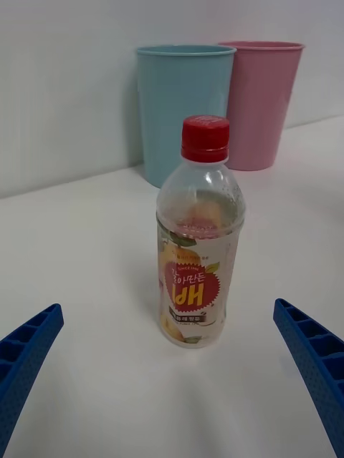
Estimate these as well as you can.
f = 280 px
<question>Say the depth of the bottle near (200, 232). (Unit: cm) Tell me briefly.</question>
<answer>The camera sees the bottle near (200, 232) at a depth of 19 centimetres.</answer>
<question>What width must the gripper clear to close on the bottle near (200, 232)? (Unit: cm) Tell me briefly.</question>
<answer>The bottle near (200, 232) has a width of 6 centimetres.</answer>
